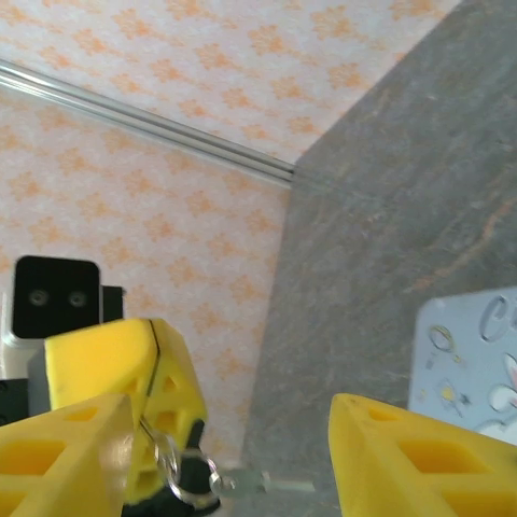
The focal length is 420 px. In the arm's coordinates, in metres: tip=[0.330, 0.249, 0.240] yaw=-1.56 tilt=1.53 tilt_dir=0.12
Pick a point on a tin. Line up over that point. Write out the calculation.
Tin: pixel (506, 365)
Spot straight below the gripper: right of the image
Gap right in the image ~ -0.019 m
Gap up in the image ~ 0.077 m
Image right, in the arm's axes = (cos(yaw), sin(yaw)) = (cos(-1.56), sin(-1.56)) = (0.011, -1.000)
Image up, in the arm's axes = (-sin(yaw), cos(yaw)) = (1.000, 0.011)
Move = gap right * image right + gap up * image up = -0.019 * (0.011, -1.000) + 0.077 * (1.000, 0.011) = (0.077, 0.020) m
New position = tip + move = (0.330, 0.249) + (0.077, 0.020) = (0.407, 0.269) m
Distance to move = sqrt(0.077**2 + 0.020**2) = 0.080 m
Lined up before the move (within 0.02 m)? 0.080 >= 0.02, so no
